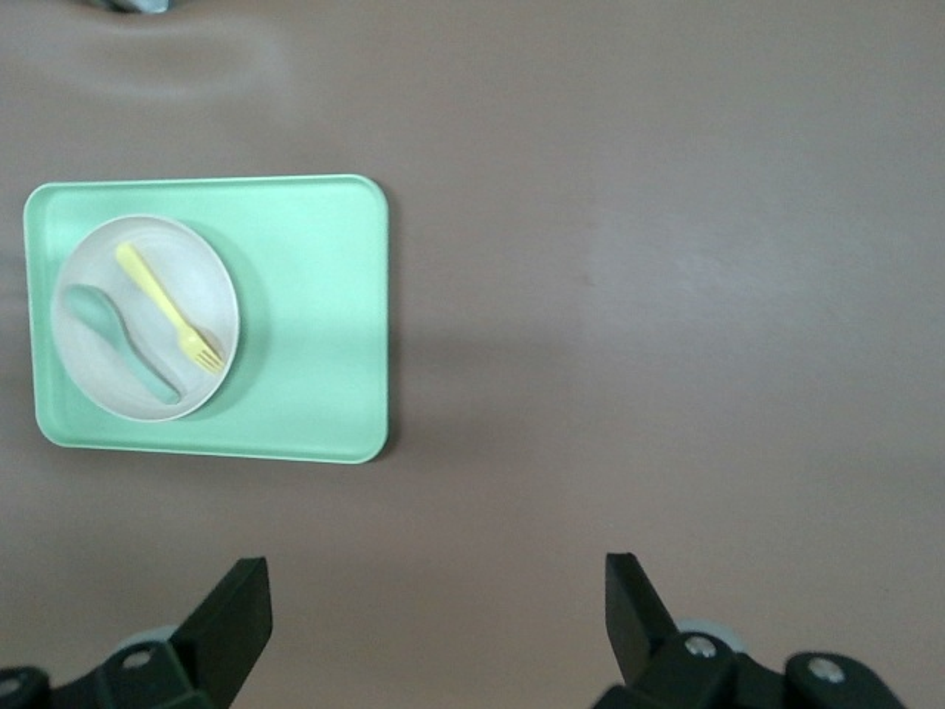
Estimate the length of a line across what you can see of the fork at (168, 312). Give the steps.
True size: about 15.5 cm
Opposite edges: (117, 246), (216, 373)
Size in pixels = sqrt((216 - 117)^2 + (373 - 246)^2) = 161 px
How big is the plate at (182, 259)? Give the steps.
True size: about 19.8 cm
Opposite edges: (145, 214), (145, 420)
Size in pixels = 420 - 214 = 206 px
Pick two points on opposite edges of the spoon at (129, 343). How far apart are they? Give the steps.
True size: about 14.7 cm
Opposite edges: (72, 285), (179, 395)
Size in pixels = sqrt((179 - 72)^2 + (395 - 285)^2) = 153 px
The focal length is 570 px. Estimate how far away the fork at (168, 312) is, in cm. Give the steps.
Distance = focal length * true size / size in pixels = 570 * 15.5 / 161 = 54.9 cm
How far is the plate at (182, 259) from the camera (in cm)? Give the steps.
Distance = focal length * true size / size in pixels = 570 * 19.8 / 206 = 54.8 cm
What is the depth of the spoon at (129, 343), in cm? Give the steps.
Distance = focal length * true size / size in pixels = 570 * 14.7 / 153 = 54.8 cm
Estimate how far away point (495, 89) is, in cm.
49.5
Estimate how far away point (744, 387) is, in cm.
48.2
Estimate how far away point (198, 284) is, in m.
0.549
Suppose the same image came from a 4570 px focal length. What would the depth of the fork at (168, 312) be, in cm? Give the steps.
Distance = focal length * true size / size in pixels = 4570 * 15.5 / 161 = 440.0 cm
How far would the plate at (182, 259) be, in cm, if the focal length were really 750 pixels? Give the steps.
Distance = focal length * true size / size in pixels = 750 * 19.8 / 206 = 72.1 cm
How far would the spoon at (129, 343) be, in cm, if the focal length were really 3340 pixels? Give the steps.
Distance = focal length * true size / size in pixels = 3340 * 14.7 / 153 = 320.9 cm
